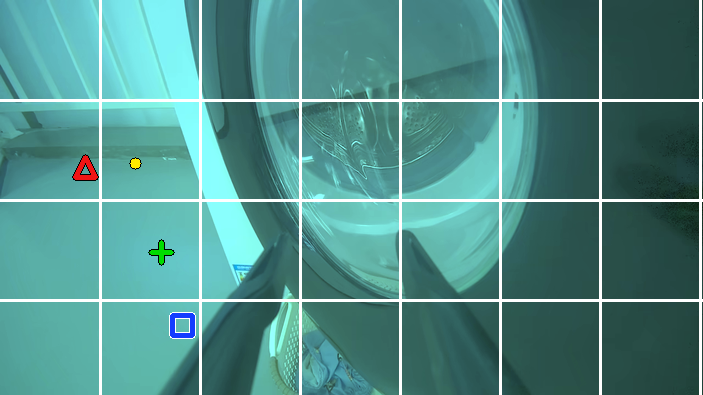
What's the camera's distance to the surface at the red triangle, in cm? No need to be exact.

109 cm

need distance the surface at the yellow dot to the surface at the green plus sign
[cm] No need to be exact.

61 cm

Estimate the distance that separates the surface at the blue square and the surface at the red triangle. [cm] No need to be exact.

98 cm

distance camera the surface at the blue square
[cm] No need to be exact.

56 cm

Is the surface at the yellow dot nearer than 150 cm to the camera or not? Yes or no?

yes

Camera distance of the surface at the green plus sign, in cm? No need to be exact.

74 cm

